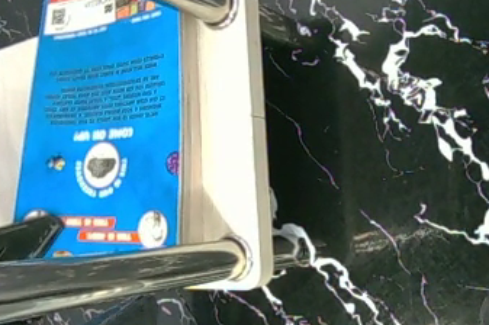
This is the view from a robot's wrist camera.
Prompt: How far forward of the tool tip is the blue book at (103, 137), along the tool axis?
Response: 20.5 cm

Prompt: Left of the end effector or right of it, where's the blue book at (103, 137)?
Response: left

